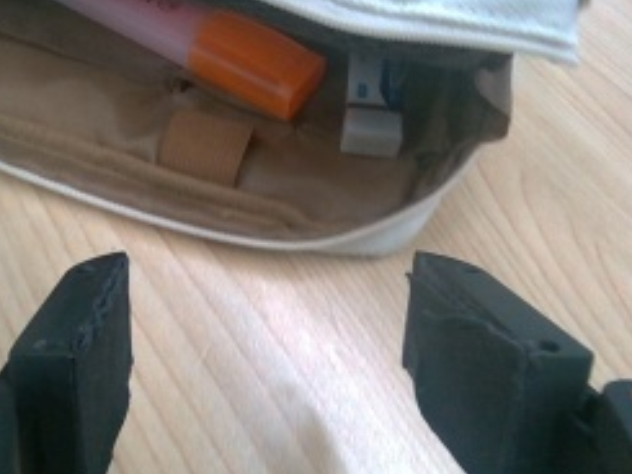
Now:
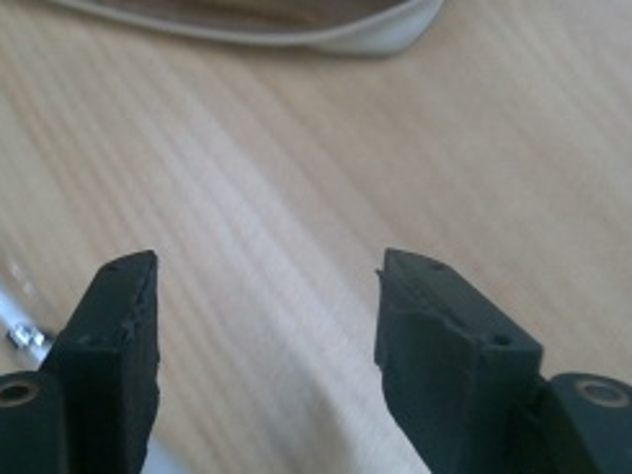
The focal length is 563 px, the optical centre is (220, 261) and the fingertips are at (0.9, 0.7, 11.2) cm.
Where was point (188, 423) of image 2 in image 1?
out of view
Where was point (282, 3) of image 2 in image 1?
[266, 197]
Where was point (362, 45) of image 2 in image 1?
[351, 250]
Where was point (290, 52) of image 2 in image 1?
[272, 253]
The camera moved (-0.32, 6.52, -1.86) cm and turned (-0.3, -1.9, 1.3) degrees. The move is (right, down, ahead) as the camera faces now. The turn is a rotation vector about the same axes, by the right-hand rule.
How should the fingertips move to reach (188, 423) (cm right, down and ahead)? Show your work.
In image 1: out of view, so can't triangulate
Depth ≈ 13.9 cm
Right of the camera = (x − centre x) × depth / focal length = (188 − 220) × 13.9 / 563 = -0.8 cm
Down from the camera = (y − centre y) × depth / focal length = (423 − 261) × 13.9 / 563 = 4.0 cm
From the fingertips = (right, down, depth) − fingertips = (-0.8, 4.0, 13.9) − (0.9, 0.7, 11.2) = (-1.7, 3.3, 2.7) cm
Between the fingers? no
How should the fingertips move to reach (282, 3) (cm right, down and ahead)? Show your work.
In image 1: (266, 197)
Lens distortion: small
Without the rotation = (266, 197) rotated by (0.3, 1.9, -1.3) degrees = (283, 193)
Parallax in y = 193 − 3 = 190 px
Pixels from centre = 193 − 261 = -68 px
Depth = (focal length × move down − pixels from centre × move ahead) / parallax = (563 × 6.52 − (-68) × (-1.86)) / 190 = (3670.76 − 126.48) / 190 = 3544.28 / 190 = 18.7 cm
Right of the camera = (x − centre x) × depth / focal length = (282 − 220) × 18.7 / 563 = 2.1 cm
Down from the camera = (y − centre y) × depth / focal length = (3 − 261) × 18.7 / 563 = -8.6 cm
From the fingertips = (right, down, depth) − fingertips = (2.1, -8.6, 18.7) − (0.9, 0.7, 11.2) = (1.2, -9.3, 7.5) cm
Between the fingers? no
